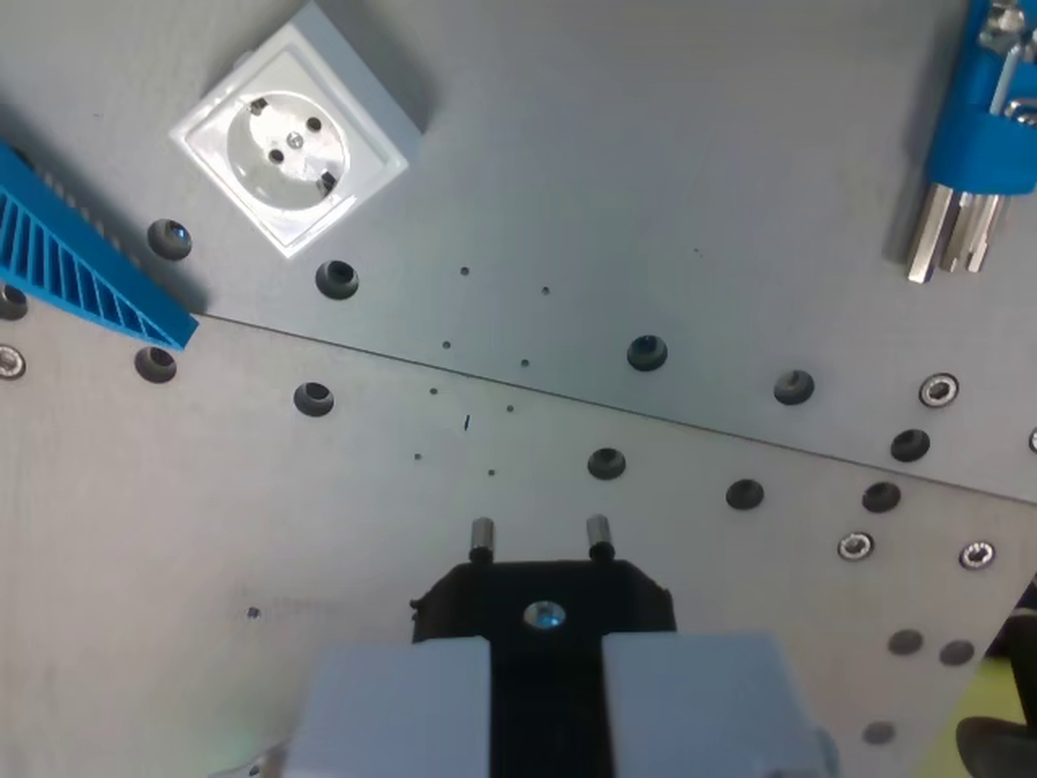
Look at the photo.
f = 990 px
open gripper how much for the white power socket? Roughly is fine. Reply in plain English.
Approximately 3 inches.
